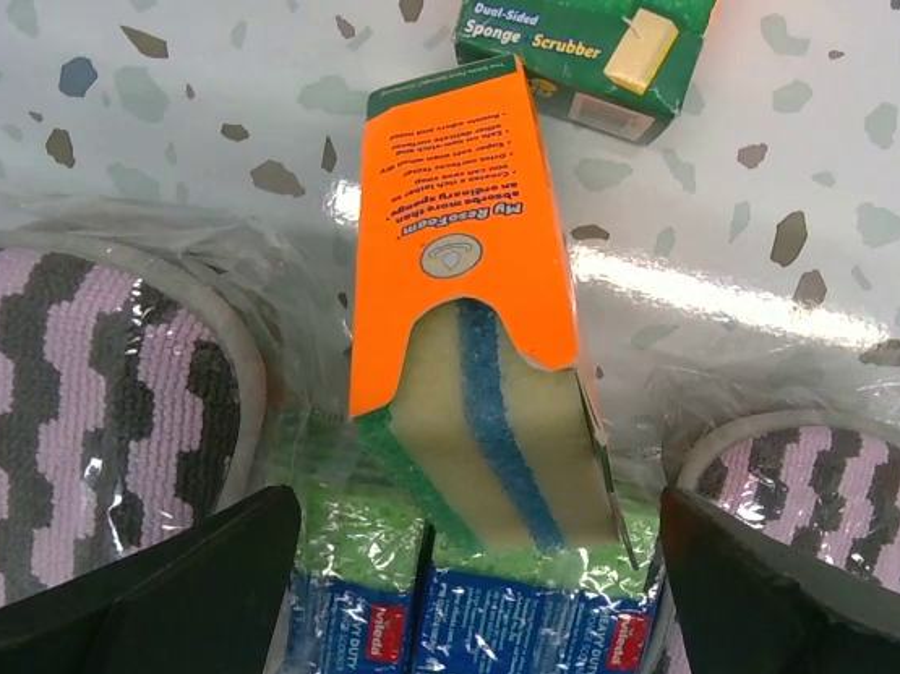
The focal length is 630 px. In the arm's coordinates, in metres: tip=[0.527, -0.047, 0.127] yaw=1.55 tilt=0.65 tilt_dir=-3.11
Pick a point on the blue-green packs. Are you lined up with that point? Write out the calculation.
Blue-green packs: pixel (469, 665)
Where the gripper would land if it went straight down: (476, 498)
Offset right in the picture ~ -0.007 m
Offset up in the picture ~ -0.076 m
Picture right, in the arm's axes = (cos(yaw), sin(yaw)) = (cos(1.55), sin(1.55)) = (0.021, 1.000)
Picture up, in the arm's axes = (-sin(yaw), cos(yaw)) = (-1.000, 0.021)
Move = offset right * picture right + offset up * picture up = -0.007 * (0.021, 1.000) + (-0.076) * (-1.000, 0.021) = (0.076, -0.009) m
Goal = tip + move = (0.527, -0.047) + (0.076, -0.009) = (0.603, -0.056) m
Length of the move = sqrt(0.076**2 + (-0.009)**2) = 0.077 m
Lined up (within 0.02 m)? 0.077 >= 0.02, so no
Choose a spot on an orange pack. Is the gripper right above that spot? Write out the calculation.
Orange pack: pixel (446, 243)
Where the gripper would land if it went straight down: (476, 498)
Offset right in the picture ~ -0.006 m
Offset up in the picture ~ 0.058 m
Picture right, in the arm's axes = (cos(yaw), sin(yaw)) = (cos(1.55), sin(1.55)) = (0.021, 1.000)
Picture up, in the arm's axes = (-sin(yaw), cos(yaw)) = (-1.000, 0.021)
Move = offset right * picture right + offset up * picture up = -0.006 * (0.021, 1.000) + 0.058 * (-1.000, 0.021) = (-0.058, -0.005) m
Goal = tip + move = (0.527, -0.047) + (-0.058, -0.005) = (0.469, -0.052) m
Length of the move = sqrt((-0.058)**2 + (-0.005)**2) = 0.058 m
Lined up (within 0.02 m)? 0.058 >= 0.02, so no
